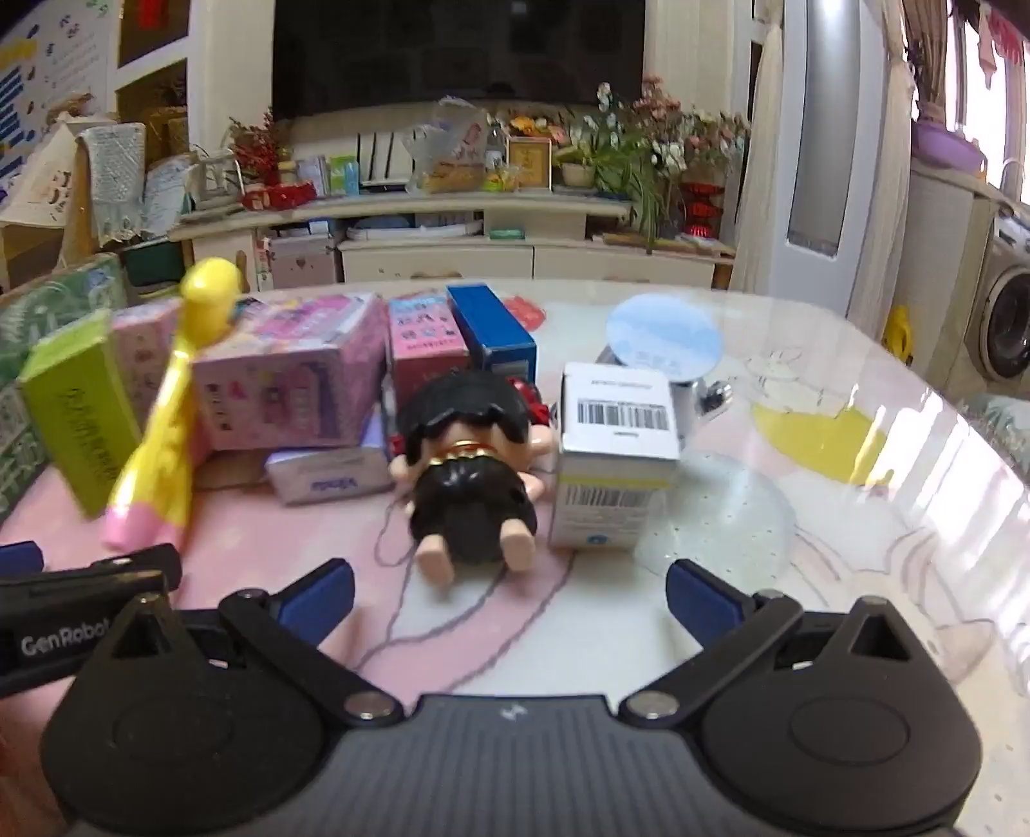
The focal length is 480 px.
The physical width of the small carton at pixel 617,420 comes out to 3.4 cm.
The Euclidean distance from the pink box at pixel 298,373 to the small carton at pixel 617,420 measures 11.3 cm.
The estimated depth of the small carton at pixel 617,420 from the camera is 13.3 cm.
